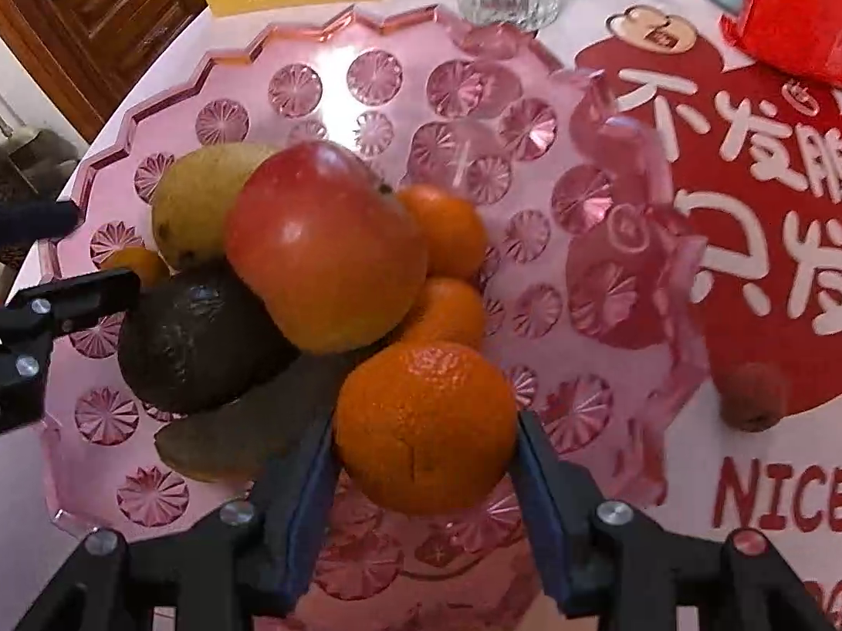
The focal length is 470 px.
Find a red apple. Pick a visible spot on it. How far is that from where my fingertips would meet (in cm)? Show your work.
Where the fingertips would meet: pixel (427, 430), depth ≈ 12.9 cm
Red apple: pixel (326, 248), depth ≈ 12.6 cm
Forward = object depth − fingertip depth = 12.6 − 12.9 = -0.3 cm
Right of the fingertips ≈ -2.8 cm
Down from the fingertips ≈ -5.1 cm
Total distance = √(forward² + right² + down²) = √((-0.3)² + (-2.8)² + (-5.1)²) = 5.8 cm
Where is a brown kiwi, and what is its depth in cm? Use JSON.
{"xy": [238, 431], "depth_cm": 15.6}
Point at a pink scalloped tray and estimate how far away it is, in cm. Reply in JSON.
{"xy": [344, 35], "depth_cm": 21.3}
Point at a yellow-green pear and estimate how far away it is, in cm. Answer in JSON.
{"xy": [194, 204], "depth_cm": 16.2}
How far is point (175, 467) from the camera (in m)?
0.151
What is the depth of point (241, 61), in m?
0.214
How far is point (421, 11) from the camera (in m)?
0.200
